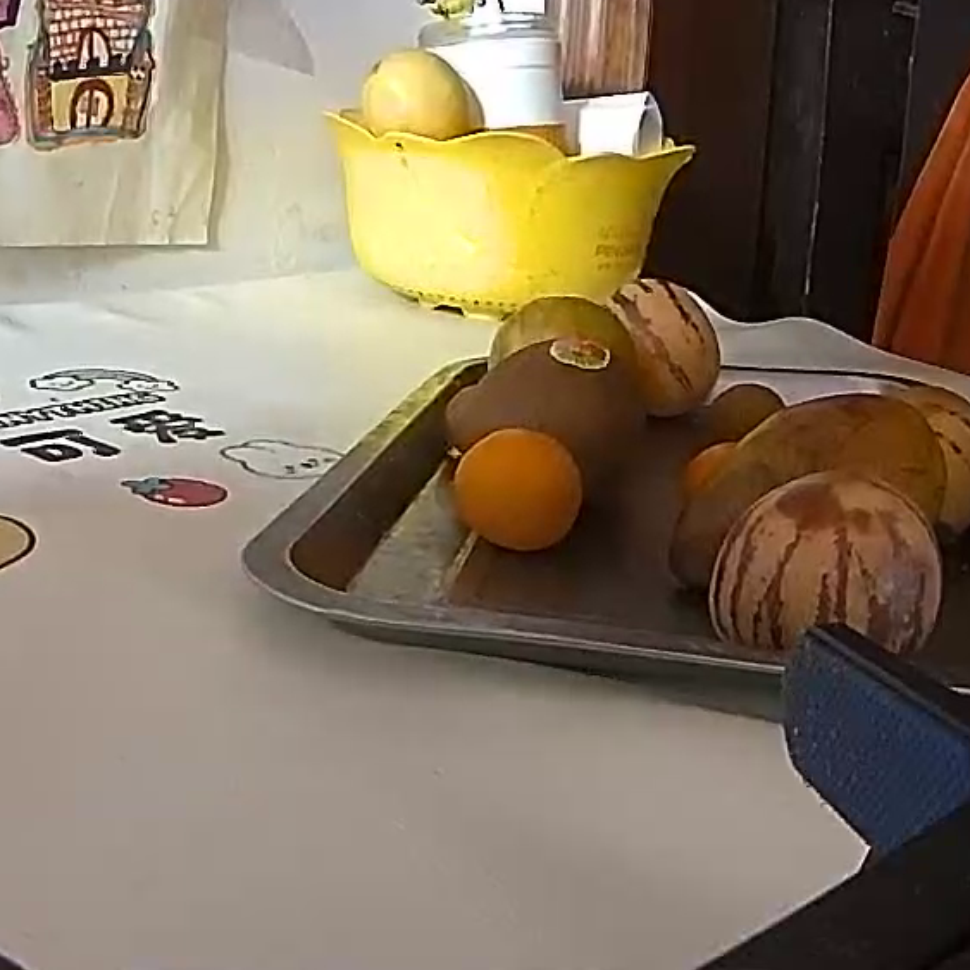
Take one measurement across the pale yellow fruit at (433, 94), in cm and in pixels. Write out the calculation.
Real size ~ 5.9 cm
Opposite edges: (362, 94), (474, 94)
Apparent size = 474 - 362 = 112 px
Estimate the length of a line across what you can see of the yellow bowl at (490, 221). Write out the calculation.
Real size ~ 16.9 cm
Opposite edges: (349, 208), (649, 236)
Apparent size = sqrt((649 - 349)**2 + (236 - 208)**2) = 301 px
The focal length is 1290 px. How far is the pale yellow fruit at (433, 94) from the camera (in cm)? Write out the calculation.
Depth = focal length * real size / apparent size = 1290 * 5.9 / 112 = 68.0 cm
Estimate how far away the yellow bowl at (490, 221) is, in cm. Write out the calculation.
Depth = focal length * real size / apparent size = 1290 * 16.9 / 301 = 72.4 cm
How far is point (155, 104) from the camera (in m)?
0.688
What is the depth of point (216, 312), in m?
0.668
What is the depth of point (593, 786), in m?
0.229
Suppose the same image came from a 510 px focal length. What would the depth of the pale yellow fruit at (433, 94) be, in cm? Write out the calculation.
Depth = focal length * real size / apparent size = 510 * 5.9 / 112 = 26.9 cm
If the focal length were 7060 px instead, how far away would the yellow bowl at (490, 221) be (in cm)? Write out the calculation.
Depth = focal length * real size / apparent size = 7060 * 16.9 / 301 = 396.4 cm
